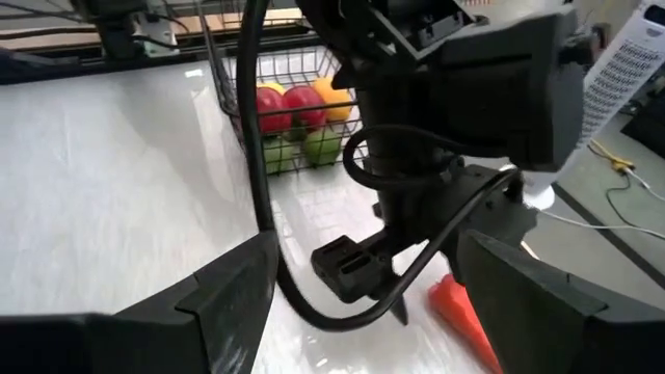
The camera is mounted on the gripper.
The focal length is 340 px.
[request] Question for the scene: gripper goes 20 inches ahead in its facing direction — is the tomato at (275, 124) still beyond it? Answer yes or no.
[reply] no
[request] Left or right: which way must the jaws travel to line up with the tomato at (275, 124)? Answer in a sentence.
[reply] Aligning the TCP with the tomato at (275, 124) requires a shift to the left.
